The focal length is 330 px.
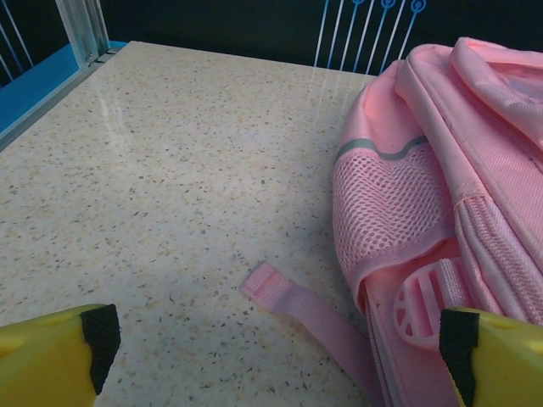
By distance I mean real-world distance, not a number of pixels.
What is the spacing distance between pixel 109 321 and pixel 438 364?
12.5 centimetres

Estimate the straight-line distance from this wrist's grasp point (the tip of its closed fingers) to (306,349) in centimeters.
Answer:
10.3

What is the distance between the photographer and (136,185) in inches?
10.31

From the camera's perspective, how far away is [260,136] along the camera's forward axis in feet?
1.06

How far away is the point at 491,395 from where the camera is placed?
0.07 meters

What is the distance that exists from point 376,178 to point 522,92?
0.326 ft

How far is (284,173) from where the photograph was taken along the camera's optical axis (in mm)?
287

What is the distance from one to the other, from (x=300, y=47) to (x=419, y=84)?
0.29 metres

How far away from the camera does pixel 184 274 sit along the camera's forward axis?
0.21 meters

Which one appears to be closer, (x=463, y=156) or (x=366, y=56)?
(x=463, y=156)

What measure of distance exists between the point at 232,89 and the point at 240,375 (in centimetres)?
31.0

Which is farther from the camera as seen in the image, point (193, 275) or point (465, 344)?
point (193, 275)

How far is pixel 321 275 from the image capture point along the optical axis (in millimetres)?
218

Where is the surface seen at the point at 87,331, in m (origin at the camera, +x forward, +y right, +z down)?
(0.082, -0.046, 0.032)

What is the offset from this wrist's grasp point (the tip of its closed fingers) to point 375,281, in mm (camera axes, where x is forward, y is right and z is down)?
(65, 49, 3)

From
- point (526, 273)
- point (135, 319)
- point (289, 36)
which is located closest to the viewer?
point (526, 273)

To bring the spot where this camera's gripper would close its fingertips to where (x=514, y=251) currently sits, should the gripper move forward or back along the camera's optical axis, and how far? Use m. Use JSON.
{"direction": "forward", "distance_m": 0.020}

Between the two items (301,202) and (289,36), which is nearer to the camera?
(301,202)

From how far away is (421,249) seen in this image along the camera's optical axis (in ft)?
0.49

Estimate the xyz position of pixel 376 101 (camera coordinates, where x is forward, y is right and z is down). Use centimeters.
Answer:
(23.6, 7.5, -7.3)

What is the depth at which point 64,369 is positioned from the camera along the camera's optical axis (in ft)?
0.24

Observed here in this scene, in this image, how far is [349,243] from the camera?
169 millimetres

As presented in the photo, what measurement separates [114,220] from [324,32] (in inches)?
14.19

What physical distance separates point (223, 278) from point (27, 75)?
1.214 ft

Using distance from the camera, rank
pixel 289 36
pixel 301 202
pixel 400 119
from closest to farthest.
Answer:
pixel 400 119 < pixel 301 202 < pixel 289 36

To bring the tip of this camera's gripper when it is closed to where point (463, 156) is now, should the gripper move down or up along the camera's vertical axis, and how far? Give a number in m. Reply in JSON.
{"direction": "up", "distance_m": 0.056}

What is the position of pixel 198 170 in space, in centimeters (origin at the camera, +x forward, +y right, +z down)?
(27.9, -6.1, -2.7)
